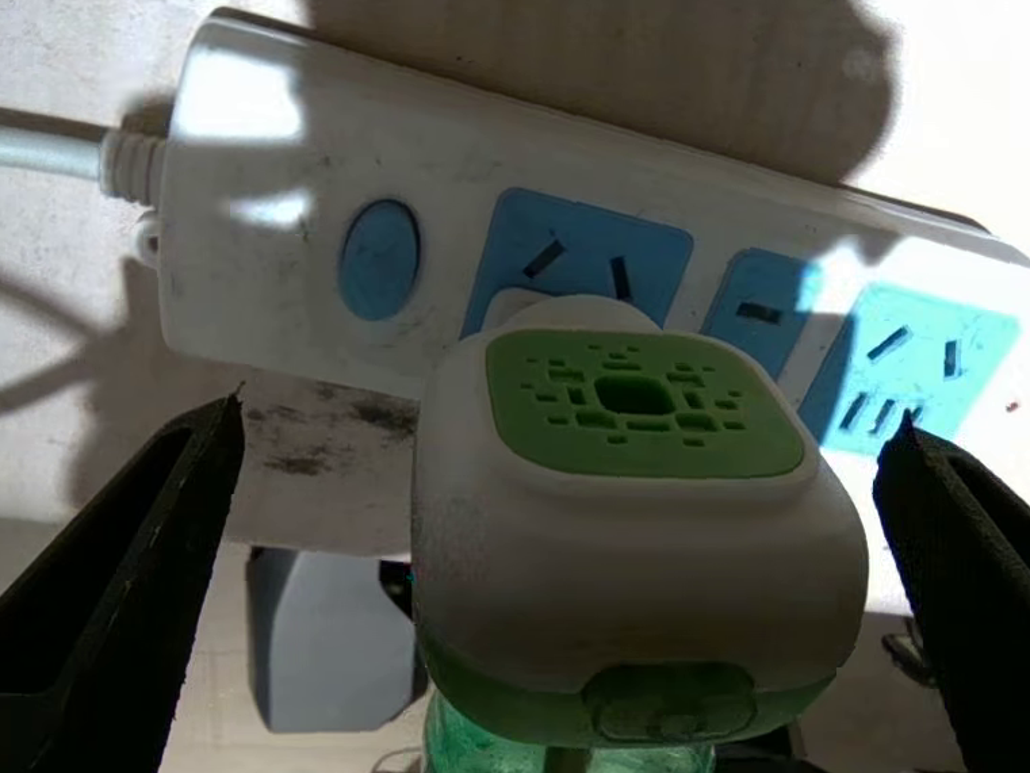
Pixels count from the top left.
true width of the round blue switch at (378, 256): 1.3 cm
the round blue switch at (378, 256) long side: 2.0 cm
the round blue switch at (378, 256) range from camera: 14.7 cm
